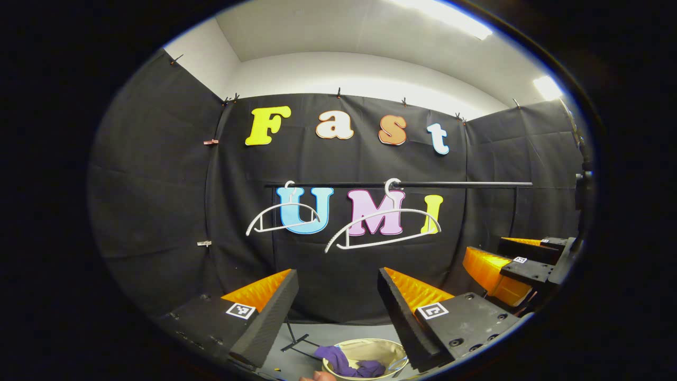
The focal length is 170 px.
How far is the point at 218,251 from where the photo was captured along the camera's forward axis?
84.9 cm

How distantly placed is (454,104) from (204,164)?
2.26 m

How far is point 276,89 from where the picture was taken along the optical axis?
113.2cm

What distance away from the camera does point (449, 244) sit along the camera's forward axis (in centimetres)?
104.0

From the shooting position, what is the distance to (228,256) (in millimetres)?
880

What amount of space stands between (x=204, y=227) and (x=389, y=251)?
118.0cm

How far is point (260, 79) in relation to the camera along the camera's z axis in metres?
1.16

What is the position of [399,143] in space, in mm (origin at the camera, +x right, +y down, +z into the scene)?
(417, -383, 1047)

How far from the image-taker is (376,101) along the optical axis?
1.05m

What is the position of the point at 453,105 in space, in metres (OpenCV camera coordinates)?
(1.188, -1.038, 1.211)

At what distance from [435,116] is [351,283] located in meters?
1.56

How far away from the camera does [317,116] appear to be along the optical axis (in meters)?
1.00

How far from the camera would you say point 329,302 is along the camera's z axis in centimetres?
93.7

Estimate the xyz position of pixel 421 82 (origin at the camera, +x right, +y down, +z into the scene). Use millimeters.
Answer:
(864, -1296, 1220)

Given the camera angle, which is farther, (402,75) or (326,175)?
(402,75)

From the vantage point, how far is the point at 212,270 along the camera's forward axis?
77.7cm

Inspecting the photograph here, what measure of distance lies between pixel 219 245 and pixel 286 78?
167.5 centimetres

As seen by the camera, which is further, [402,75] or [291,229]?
[402,75]

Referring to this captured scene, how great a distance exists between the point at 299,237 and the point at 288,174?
434mm

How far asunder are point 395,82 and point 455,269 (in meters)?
1.95

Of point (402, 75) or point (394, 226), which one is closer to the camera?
point (394, 226)
